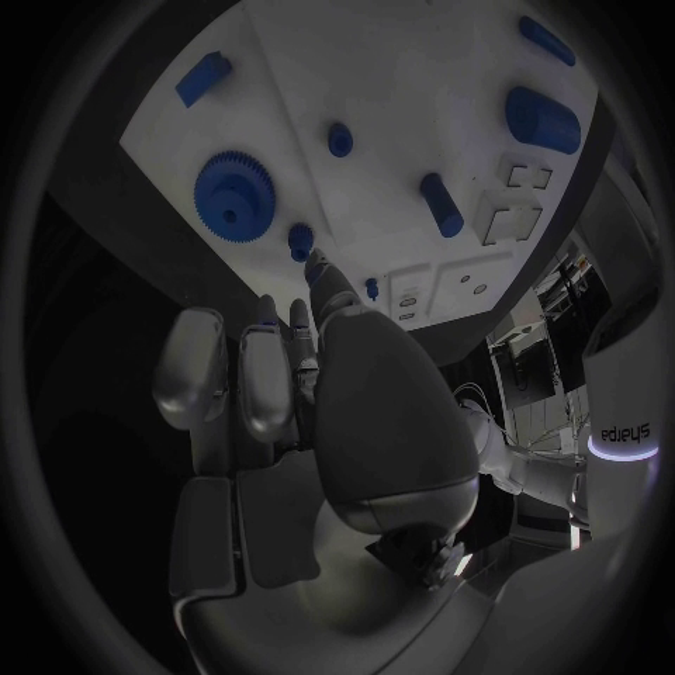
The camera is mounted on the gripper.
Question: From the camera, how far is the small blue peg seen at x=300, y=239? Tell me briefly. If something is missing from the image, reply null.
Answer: The small blue peg seen at x=300, y=239 sits 15cm from the camera.

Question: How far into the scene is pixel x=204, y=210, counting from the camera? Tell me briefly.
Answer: Looking through the camera, pixel x=204, y=210 is about 11cm away.

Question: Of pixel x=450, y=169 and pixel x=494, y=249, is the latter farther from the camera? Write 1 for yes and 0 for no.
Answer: 1

